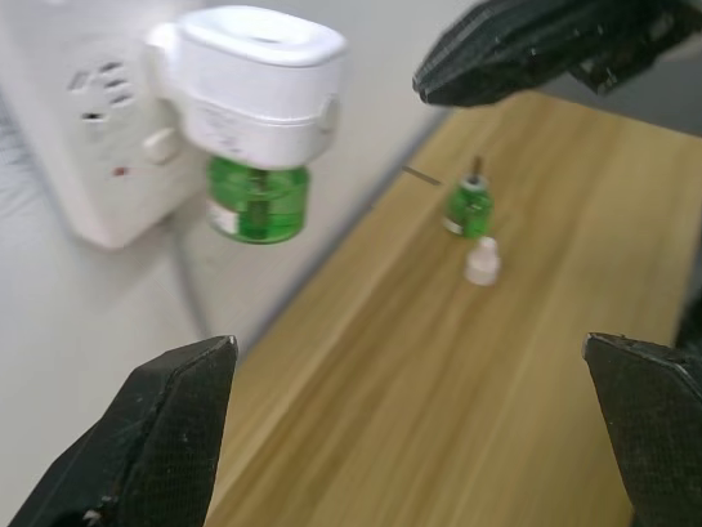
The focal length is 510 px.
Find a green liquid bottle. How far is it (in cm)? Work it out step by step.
Location: (255, 205)
Edges: (210, 197), (306, 208)
Size in pixels = sqrt((306 - 210)**2 + (208 - 197)**2) = 97 px
Real size ~ 3.9 cm
Depth = focal length * real size / size in pixels = 510 * 3.9 / 97 = 20.5 cm
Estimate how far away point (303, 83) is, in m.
0.17
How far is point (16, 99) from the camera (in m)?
0.17
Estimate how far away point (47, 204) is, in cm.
21.8
